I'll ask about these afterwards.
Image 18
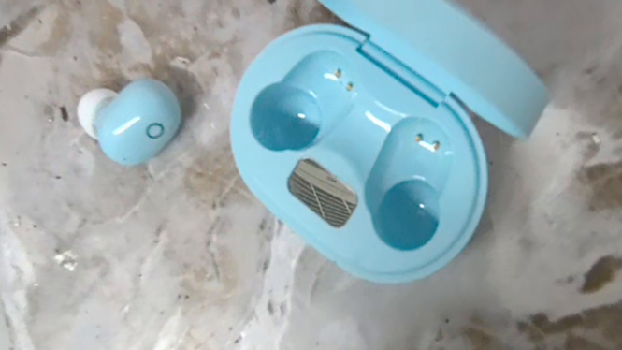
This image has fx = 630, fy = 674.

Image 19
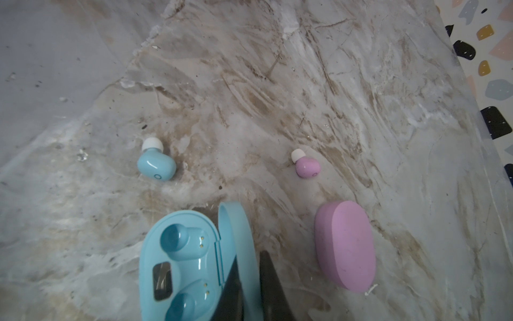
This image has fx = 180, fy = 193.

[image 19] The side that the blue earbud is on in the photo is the left.
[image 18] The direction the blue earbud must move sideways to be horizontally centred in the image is right.
